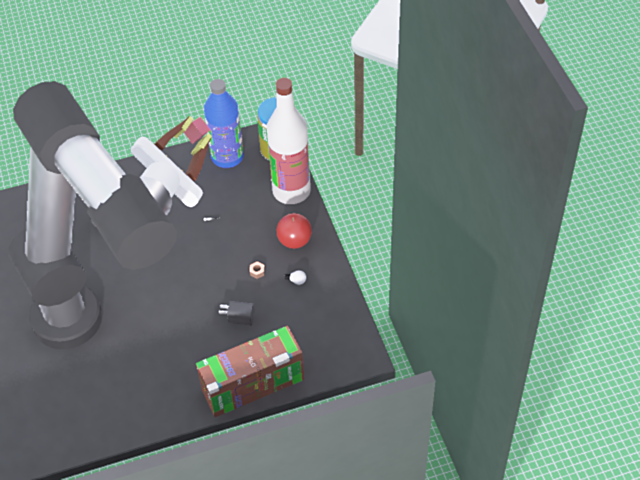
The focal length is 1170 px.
> Is the gap between the camera and the plug at (239, 312) smaller than 4 metres?
Yes.
> Find the depth of the box at (251, 371). Answer in meters.
Close to 1.99 metres.
> how far the box at (251, 371) from the bottle at (223, 126)
Answer in meters.
Just about 0.54 metres.
> how much further back is the spot at (1, 187) compared to the bottle at (223, 126)
Answer in meters.
Depth difference is 1.27 metres.
> please estimate depth for the spot at (589, 157)
Answer in meters.
The spot at (589, 157) sits about 3.57 metres away.
> Out of the spot at (602, 284) and the spot at (143, 44), which is closer in?
Going with the spot at (602, 284).
> what depth is the spot at (78, 236) at
Answer in meters.
The camera is 2.29 metres from the spot at (78, 236).
